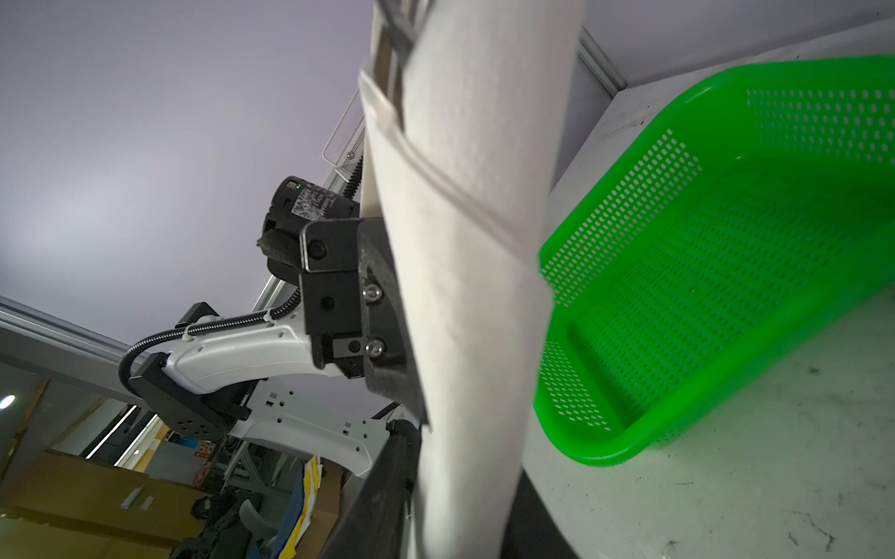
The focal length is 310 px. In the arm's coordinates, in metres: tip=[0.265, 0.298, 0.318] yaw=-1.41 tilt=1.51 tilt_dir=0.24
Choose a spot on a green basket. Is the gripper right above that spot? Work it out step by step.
Green basket: pixel (728, 239)
Where the gripper would land: below the image
Error right in the image ≈ 0.150 m
Error up in the image ≈ 0.254 m
Image right, in the arm's axes = (cos(yaw), sin(yaw)) = (cos(-1.41), sin(-1.41)) = (0.160, -0.987)
Image up, in the arm's axes = (-sin(yaw), cos(yaw)) = (0.987, 0.160)
Move = error right × image right + error up × image up = 0.150 × (0.160, -0.987) + 0.254 × (0.987, 0.160) = (0.275, -0.107) m
Target = tip + move = (0.265, 0.298) + (0.275, -0.107) = (0.540, 0.191) m
Distance to move = √(0.275² + (-0.107)²) = 0.295 m
Lined up (within 0.02 m)? 0.295 ≥ 0.02, so no
